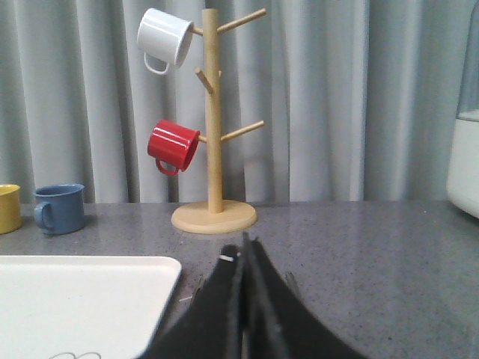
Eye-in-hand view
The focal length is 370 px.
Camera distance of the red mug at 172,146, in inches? I'd say 23.3 in.
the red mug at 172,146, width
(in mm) Roughly 78 mm.
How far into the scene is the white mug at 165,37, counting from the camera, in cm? The camera is 53.9 cm from the white mug at 165,37.
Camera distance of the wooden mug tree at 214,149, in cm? It's 61.4 cm away.
